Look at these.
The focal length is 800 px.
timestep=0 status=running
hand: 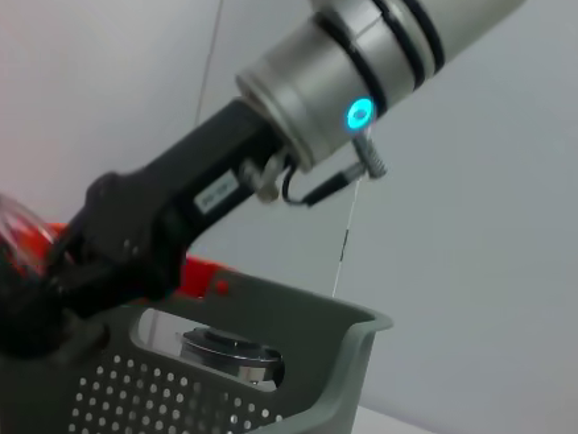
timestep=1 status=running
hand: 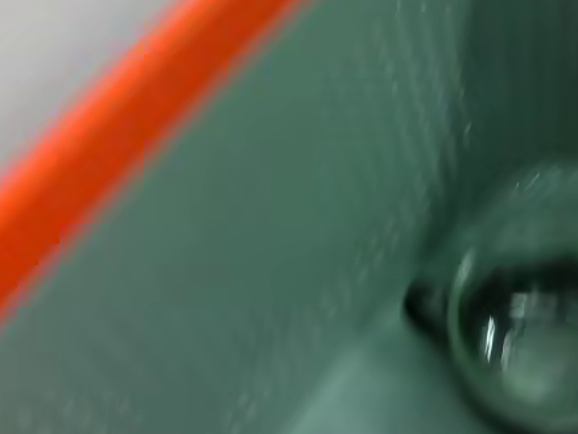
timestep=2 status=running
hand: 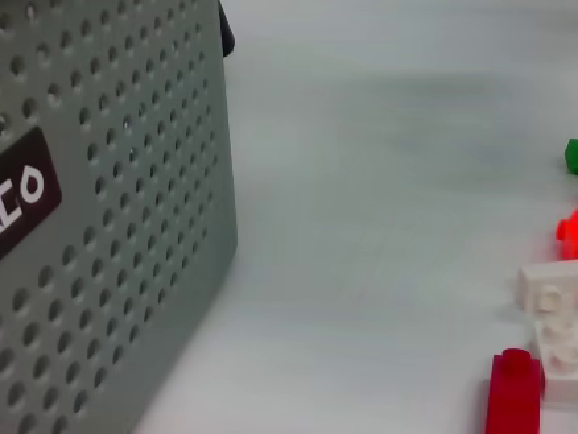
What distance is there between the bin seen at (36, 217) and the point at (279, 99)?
34.3 cm
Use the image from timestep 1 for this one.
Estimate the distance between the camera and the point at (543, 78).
32.7 cm
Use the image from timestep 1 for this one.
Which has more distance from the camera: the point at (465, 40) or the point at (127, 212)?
The point at (465, 40)
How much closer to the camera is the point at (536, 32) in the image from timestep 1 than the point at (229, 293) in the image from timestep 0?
17.8 cm
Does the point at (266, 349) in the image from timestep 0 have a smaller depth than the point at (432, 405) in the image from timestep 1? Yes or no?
No
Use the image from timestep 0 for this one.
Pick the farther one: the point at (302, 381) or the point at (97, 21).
The point at (97, 21)
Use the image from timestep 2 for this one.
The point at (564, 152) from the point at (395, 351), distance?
19.1 cm
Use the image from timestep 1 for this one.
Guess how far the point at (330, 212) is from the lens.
29.4 cm
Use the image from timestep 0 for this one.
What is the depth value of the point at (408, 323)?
99.6 cm
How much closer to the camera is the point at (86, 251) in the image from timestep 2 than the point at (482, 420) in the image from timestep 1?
9.9 cm
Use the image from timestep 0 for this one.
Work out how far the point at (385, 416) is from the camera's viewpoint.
98.0 cm
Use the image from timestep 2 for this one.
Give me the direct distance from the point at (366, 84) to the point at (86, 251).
35.3 cm
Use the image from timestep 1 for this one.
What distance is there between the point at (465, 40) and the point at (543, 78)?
4.5 cm
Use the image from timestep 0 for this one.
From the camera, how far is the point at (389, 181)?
102.3 cm
